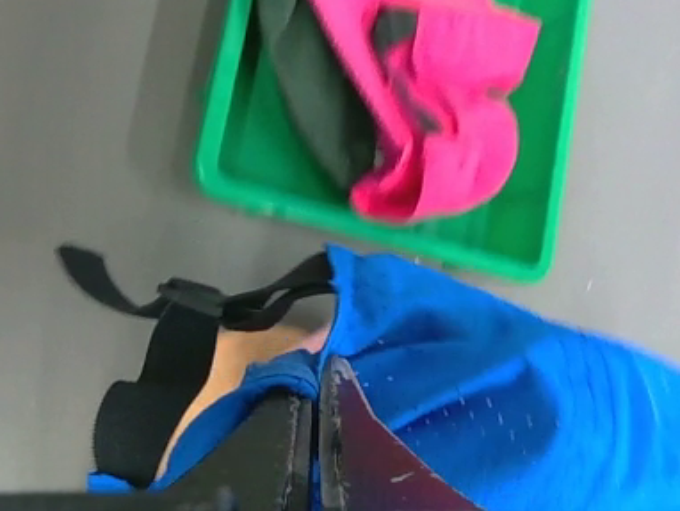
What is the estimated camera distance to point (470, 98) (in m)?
0.45

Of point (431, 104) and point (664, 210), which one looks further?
point (664, 210)

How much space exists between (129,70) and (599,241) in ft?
1.27

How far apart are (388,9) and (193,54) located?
0.12 m

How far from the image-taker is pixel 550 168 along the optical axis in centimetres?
47.2

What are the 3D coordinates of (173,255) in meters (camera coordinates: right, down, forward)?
(-0.098, 0.000, 0.406)

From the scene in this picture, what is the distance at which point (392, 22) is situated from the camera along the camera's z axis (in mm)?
425

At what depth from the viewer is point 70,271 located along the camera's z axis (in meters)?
0.38

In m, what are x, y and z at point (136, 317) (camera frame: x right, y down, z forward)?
(-0.117, 0.036, 0.394)

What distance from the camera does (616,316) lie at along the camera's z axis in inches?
22.92

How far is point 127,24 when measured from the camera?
40.0 cm

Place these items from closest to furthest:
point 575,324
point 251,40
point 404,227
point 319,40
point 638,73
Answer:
point 319,40 < point 251,40 < point 404,227 < point 575,324 < point 638,73

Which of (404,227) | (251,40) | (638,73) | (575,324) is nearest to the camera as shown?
(251,40)

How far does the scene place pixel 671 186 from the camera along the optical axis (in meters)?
0.62

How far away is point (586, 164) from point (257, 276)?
30.0 cm

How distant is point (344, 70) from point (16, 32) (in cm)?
17.8

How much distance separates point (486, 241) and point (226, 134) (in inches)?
7.97

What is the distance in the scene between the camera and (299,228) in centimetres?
44.7

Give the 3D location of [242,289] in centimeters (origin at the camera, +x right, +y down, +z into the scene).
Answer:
(-6.0, 2.1, 42.6)

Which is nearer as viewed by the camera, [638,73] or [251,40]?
[251,40]

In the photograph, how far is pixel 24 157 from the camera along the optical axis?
14.57 inches

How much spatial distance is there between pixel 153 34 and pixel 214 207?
10.6 cm

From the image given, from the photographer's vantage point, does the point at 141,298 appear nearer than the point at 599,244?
Yes
